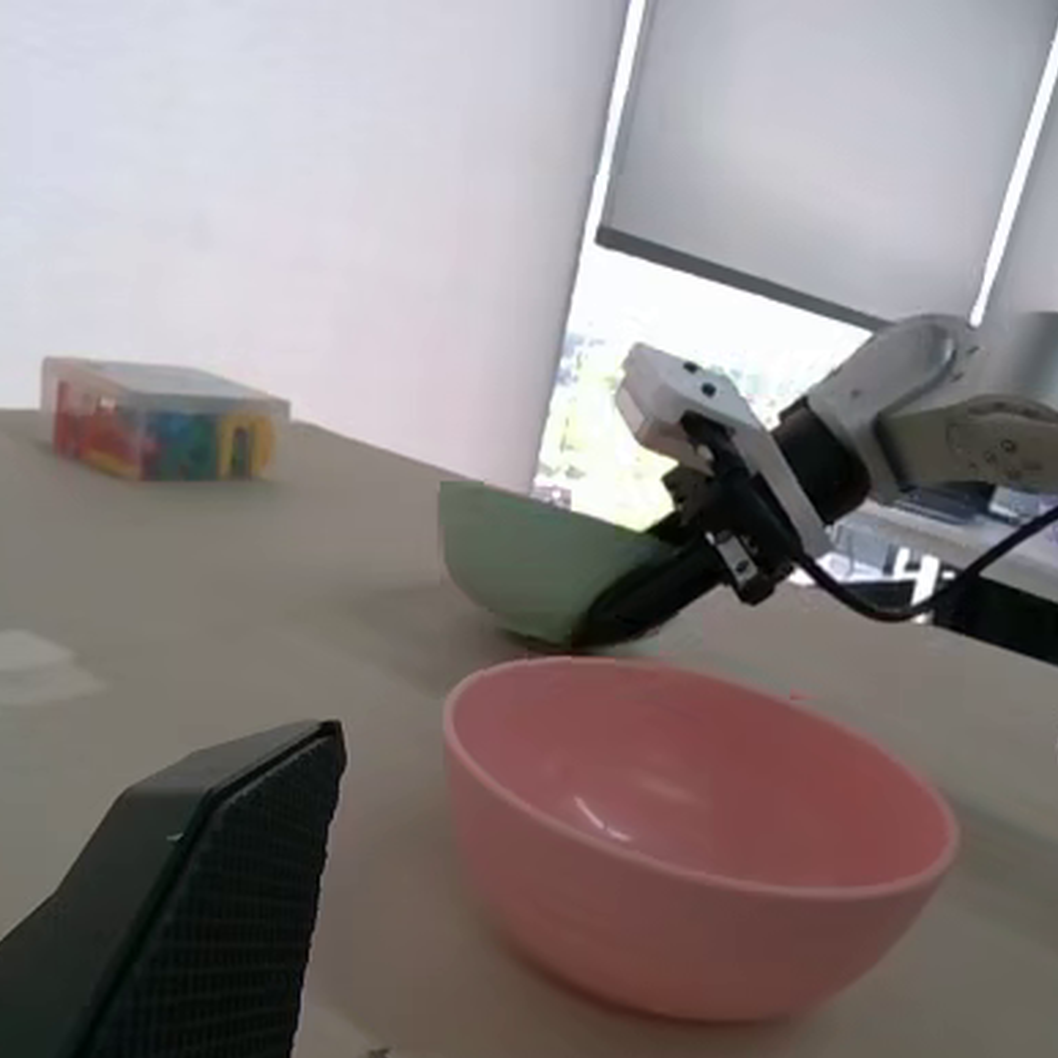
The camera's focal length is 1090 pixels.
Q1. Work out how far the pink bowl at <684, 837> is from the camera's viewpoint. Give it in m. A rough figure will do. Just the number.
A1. 0.34

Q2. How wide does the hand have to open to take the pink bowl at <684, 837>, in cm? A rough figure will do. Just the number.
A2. 11

